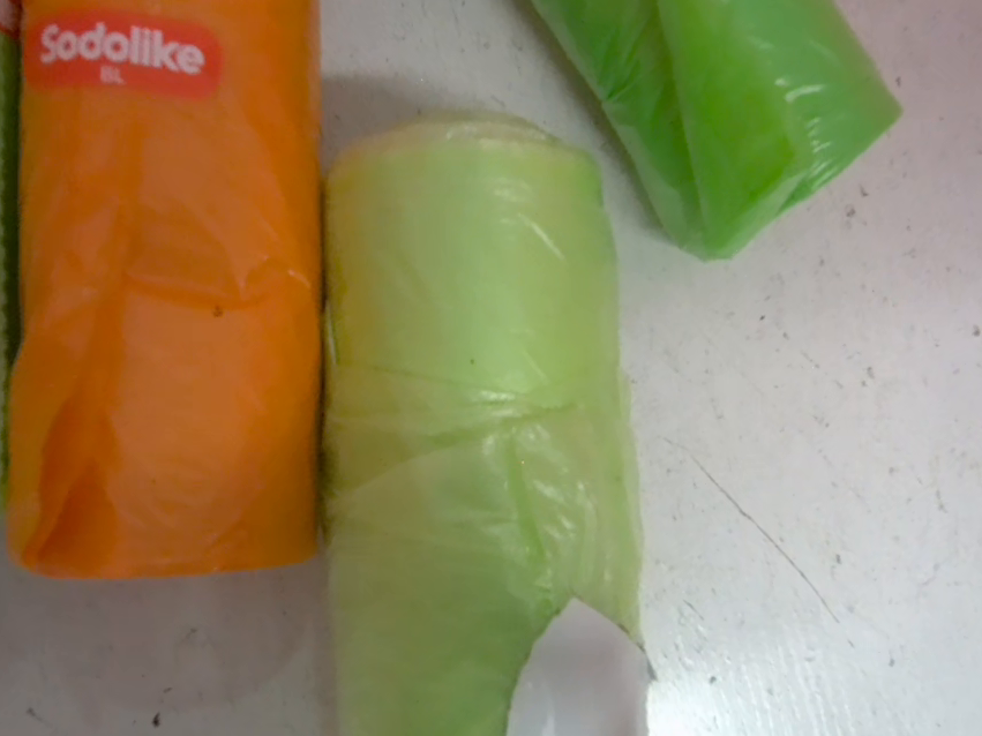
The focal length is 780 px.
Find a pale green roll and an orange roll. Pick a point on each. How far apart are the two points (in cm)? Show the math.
Pale green roll: pixel (481, 472), depth ~ 10.9 cm
Orange roll: pixel (167, 228), depth ~ 10.6 cm
Offset in the image plane ~ 5.3 cm
Depth offset = 10.9 - 10.6 = 0.3 cm
Straight-line distance = sqrt(offset in the image plane**2 + depth offset**2) = sqrt(5.3**2 + 0.3**2) = 5.3 cm
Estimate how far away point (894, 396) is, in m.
0.186
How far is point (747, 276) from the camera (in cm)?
17.7
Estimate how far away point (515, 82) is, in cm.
16.3
